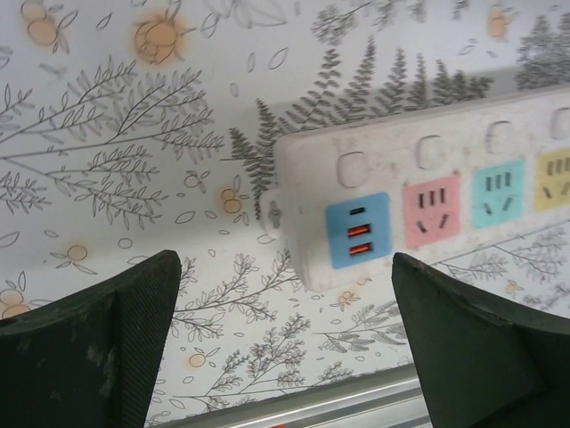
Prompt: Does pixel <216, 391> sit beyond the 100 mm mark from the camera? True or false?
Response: true

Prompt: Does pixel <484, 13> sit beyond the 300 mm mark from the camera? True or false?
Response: false

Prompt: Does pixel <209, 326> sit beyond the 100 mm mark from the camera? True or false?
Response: true

